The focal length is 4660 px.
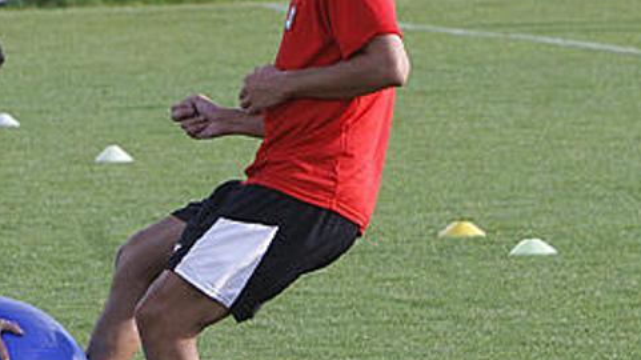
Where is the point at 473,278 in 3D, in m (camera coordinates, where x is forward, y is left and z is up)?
(21.14, -0.69, -0.44)

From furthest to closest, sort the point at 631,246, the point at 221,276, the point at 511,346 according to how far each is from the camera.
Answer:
the point at 631,246 > the point at 511,346 > the point at 221,276

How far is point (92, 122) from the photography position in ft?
109

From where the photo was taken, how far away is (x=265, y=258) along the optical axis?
13312 mm

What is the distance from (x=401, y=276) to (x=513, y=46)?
21.2m

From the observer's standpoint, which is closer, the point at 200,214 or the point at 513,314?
the point at 200,214

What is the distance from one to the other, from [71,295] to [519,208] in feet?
16.4

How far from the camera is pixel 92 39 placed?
45.5 m

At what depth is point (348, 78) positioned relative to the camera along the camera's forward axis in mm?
13026

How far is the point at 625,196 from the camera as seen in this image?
84.4 feet

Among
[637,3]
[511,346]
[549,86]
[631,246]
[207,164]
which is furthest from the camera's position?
[637,3]

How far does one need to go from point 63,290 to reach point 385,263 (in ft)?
6.32

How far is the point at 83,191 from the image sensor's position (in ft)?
88.6

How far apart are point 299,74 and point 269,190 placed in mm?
391

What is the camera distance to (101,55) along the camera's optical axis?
1672 inches

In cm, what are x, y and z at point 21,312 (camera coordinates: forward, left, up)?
(1329, 85, -38)

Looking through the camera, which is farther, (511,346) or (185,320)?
(511,346)

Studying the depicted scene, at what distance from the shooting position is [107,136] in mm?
31730

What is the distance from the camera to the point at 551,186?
2663 centimetres

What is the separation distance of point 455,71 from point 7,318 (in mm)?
25918

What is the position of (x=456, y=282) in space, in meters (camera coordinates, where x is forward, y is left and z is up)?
(20.95, -0.61, -0.46)

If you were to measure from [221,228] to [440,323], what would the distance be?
5.88 meters
